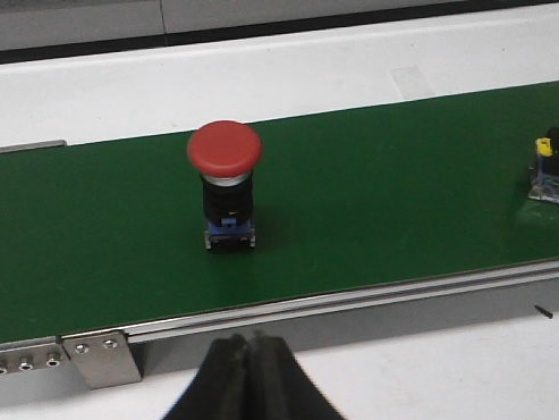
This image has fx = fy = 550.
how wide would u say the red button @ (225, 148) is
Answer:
3.7 cm, roughly.
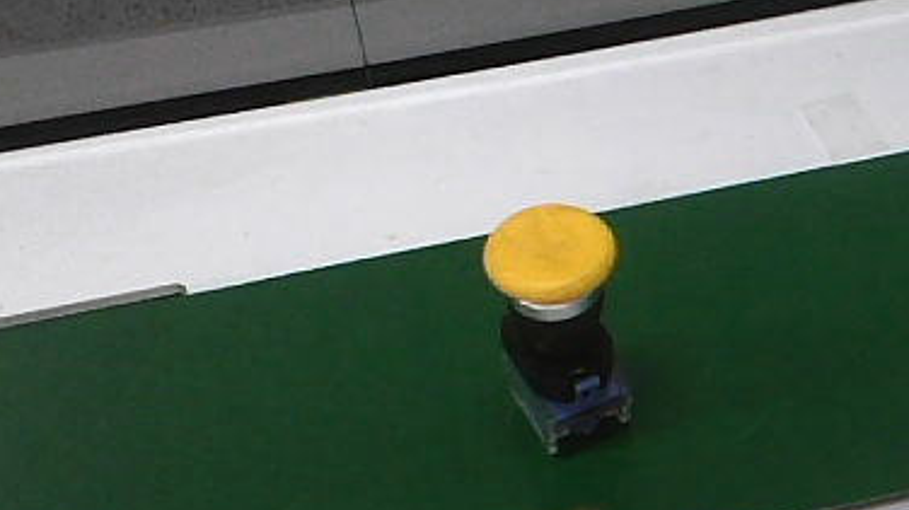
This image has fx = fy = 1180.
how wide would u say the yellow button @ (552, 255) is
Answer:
3.7 cm, roughly.
